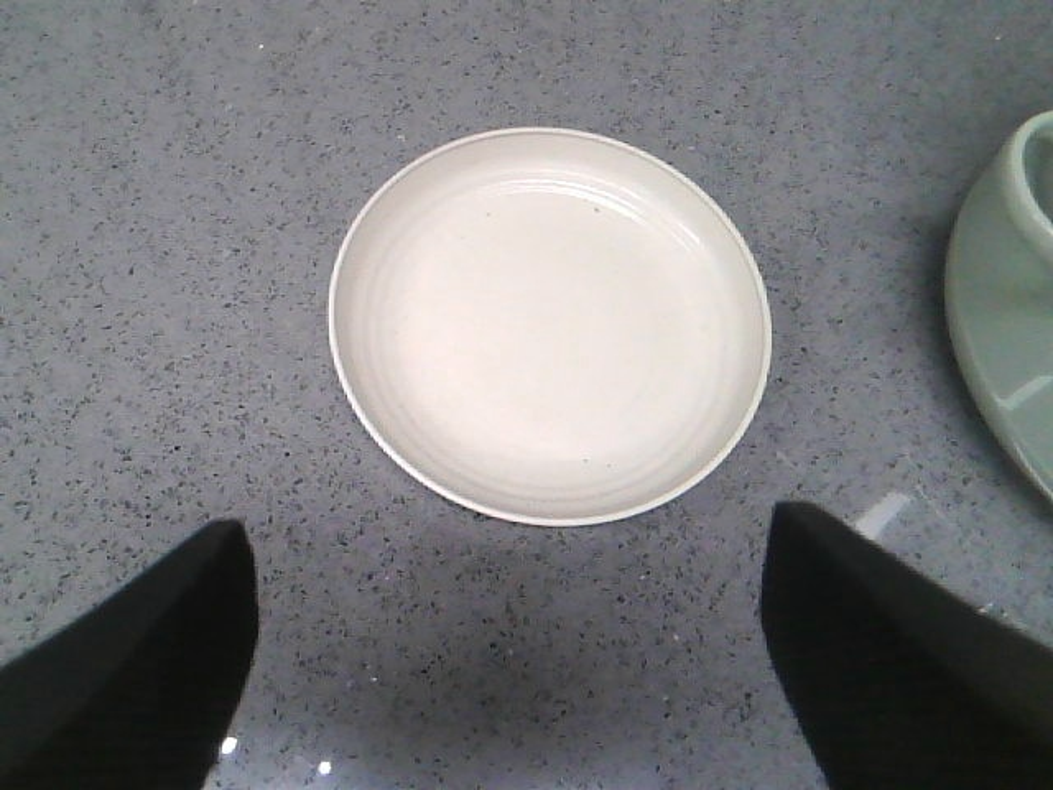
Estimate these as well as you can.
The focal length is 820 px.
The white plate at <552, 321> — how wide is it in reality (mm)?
194 mm
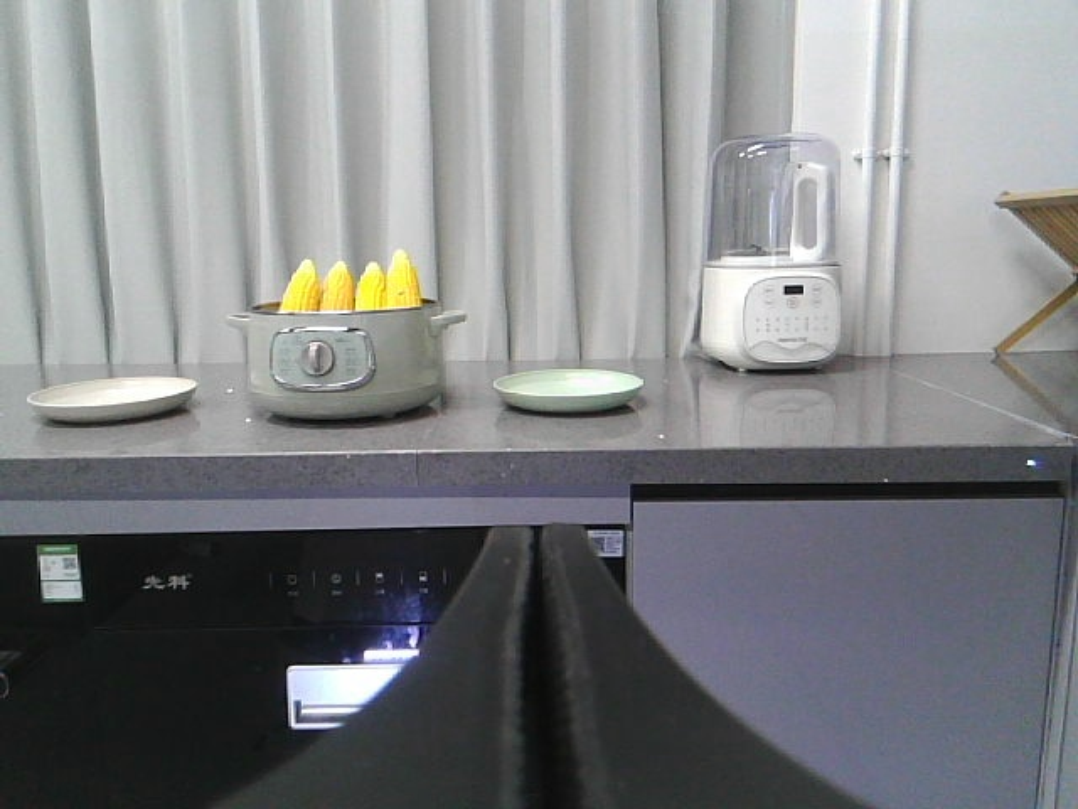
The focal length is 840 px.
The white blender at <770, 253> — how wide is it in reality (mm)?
214 mm
